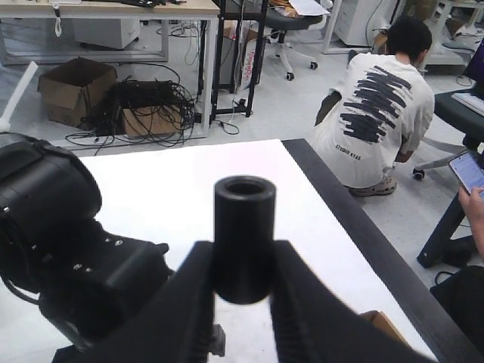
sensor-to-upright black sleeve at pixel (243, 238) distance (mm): 104
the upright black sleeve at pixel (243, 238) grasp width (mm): 17
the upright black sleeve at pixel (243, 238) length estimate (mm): 38
